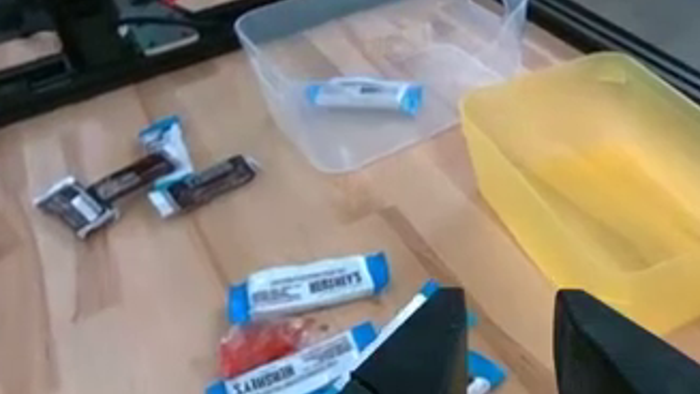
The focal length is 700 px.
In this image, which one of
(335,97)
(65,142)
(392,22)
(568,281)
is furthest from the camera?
(392,22)

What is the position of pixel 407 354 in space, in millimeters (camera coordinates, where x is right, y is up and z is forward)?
(7, -18, 81)

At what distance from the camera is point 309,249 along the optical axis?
0.452 meters

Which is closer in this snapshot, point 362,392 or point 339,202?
point 362,392

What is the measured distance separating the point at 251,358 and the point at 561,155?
249mm

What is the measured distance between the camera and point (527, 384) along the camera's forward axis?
0.341 meters

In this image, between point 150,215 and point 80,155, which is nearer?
point 150,215

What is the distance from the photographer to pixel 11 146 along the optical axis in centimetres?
62.1

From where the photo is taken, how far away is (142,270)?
466 millimetres

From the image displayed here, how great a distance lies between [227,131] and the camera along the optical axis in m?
0.578

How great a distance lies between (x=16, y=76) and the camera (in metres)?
0.681

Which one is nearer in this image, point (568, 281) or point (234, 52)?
point (568, 281)

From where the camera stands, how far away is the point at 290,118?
1.812ft

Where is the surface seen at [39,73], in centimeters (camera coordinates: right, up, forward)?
(-27.4, 11.0, 67.9)

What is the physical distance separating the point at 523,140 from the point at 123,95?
373mm

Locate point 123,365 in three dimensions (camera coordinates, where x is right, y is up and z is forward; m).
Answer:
(-0.123, -0.093, 0.407)

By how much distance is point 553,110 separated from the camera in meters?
0.458

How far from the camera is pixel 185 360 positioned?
40.0 cm

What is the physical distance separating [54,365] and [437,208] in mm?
241

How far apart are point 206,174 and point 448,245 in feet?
0.619

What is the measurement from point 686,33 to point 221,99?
2.016 metres

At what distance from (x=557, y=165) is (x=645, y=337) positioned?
1.327 feet

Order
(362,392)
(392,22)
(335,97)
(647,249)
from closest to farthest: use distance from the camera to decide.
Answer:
(362,392) < (647,249) < (335,97) < (392,22)
